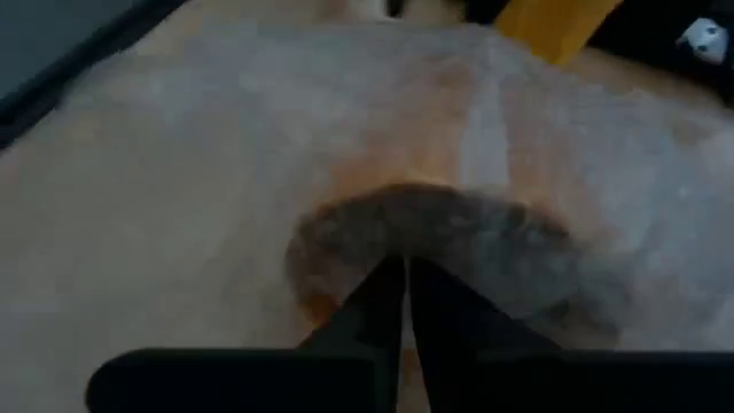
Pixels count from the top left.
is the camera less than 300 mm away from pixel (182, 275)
yes

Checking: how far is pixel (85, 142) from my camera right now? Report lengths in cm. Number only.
16.2

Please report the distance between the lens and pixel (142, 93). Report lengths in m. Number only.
0.191

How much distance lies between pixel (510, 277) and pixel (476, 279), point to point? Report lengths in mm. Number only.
10

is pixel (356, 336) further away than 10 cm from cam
no

